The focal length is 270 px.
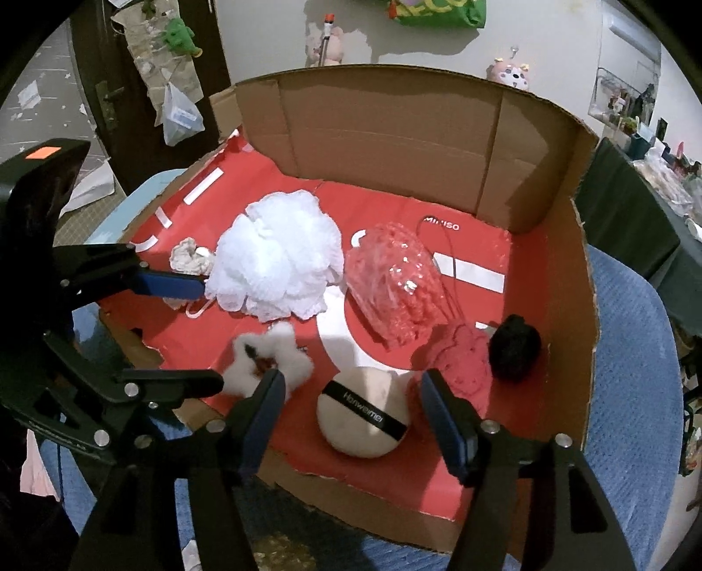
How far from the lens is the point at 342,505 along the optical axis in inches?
3.83

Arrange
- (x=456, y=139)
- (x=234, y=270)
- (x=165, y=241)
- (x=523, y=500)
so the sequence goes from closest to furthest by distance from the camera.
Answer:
(x=523, y=500), (x=234, y=270), (x=456, y=139), (x=165, y=241)

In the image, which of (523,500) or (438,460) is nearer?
(523,500)

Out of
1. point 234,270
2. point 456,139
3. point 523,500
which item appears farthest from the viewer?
point 456,139

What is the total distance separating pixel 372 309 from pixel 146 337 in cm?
18.3

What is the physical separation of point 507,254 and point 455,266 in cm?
5.7

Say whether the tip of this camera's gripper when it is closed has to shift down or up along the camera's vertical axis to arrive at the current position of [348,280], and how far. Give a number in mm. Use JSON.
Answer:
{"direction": "up", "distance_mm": 52}

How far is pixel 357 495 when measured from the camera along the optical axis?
0.112 meters

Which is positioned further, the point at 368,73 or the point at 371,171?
the point at 371,171

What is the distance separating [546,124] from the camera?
12.8 centimetres

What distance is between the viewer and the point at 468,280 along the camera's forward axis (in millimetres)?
198

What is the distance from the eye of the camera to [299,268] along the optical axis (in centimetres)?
15.0

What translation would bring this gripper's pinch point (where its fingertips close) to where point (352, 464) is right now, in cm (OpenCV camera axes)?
(0.0, 5.1, 0.1)

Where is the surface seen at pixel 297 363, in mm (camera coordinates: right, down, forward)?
(-31, 34, 151)

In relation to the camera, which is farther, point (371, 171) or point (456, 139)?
point (371, 171)

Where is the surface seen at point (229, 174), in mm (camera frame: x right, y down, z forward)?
(-140, -150, 259)

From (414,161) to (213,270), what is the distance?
19.4 cm

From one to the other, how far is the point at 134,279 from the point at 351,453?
0.169m

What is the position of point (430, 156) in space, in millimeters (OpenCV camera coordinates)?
(70, -133, 207)

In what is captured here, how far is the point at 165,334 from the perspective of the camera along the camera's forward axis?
0.601ft

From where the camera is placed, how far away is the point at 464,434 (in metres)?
0.071

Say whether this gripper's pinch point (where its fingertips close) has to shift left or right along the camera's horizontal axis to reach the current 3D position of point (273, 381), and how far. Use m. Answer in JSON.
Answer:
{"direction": "left", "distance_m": 0.032}

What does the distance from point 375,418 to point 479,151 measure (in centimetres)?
21.7

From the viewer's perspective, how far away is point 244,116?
240mm

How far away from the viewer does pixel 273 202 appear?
0.152 meters

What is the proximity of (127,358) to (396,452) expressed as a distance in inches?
7.21

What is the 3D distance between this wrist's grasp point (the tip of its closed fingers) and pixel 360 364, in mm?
37
